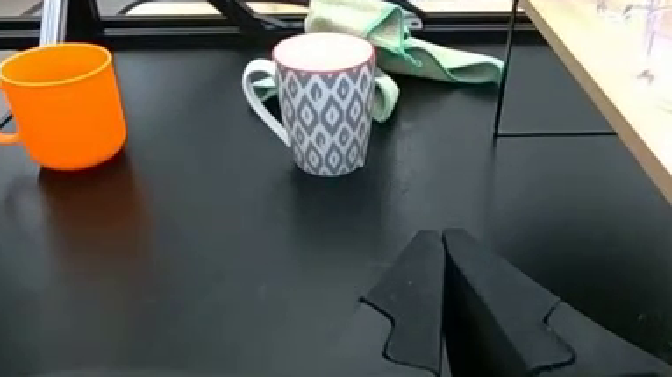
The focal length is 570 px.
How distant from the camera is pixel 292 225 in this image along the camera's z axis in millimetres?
451

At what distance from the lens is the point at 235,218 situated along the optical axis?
0.460 m

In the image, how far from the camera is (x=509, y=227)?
0.439 m

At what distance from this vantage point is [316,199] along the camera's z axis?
1.567 feet

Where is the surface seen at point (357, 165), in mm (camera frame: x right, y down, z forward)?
(20, -21, 508)

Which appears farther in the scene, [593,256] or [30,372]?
[593,256]

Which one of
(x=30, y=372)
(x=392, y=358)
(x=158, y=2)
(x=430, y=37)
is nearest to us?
(x=392, y=358)

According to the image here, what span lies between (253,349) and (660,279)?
0.281 metres

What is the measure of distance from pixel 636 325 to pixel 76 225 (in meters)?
0.412

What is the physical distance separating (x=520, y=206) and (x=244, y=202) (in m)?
0.227

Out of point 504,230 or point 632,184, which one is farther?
point 632,184

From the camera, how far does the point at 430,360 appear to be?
6.1 cm

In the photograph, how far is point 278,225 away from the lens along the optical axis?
45.2 cm

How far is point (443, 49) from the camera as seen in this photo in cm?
64.1

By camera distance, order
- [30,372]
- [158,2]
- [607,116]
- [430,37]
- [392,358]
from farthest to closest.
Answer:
[158,2] → [430,37] → [30,372] → [607,116] → [392,358]

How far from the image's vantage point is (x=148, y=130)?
579 millimetres

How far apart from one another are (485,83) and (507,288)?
23.77 inches

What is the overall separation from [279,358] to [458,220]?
0.592 ft

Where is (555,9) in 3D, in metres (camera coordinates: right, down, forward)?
(0.169, -0.137, 0.417)

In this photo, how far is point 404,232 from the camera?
438mm

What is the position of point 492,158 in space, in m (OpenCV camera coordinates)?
(0.146, -0.028, 0.518)

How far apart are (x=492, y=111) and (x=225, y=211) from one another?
299mm

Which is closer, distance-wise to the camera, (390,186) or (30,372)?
(30,372)
